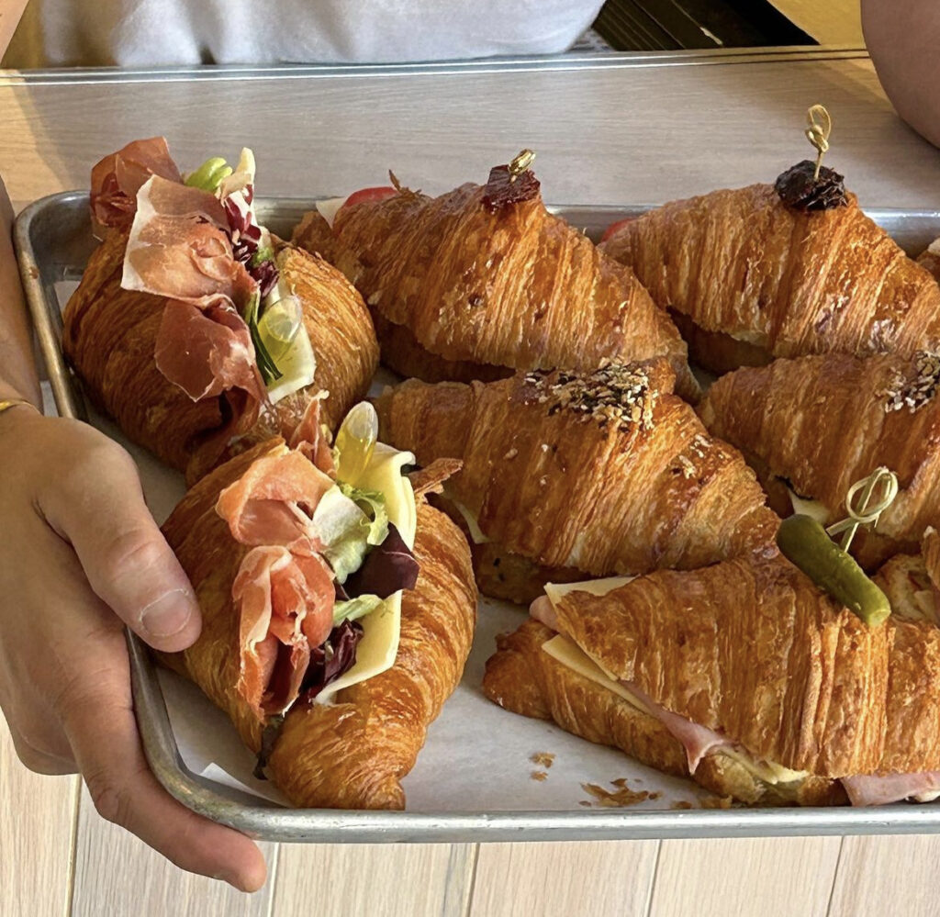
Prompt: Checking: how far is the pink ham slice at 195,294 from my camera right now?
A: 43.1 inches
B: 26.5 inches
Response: B: 26.5 inches

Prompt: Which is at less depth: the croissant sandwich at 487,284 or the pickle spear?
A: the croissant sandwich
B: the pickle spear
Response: B: the pickle spear

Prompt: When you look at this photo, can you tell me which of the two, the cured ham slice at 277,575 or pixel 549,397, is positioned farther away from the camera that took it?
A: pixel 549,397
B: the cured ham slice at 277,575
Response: A: pixel 549,397

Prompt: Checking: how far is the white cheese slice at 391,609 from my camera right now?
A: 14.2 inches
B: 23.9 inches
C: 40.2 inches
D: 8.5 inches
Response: B: 23.9 inches

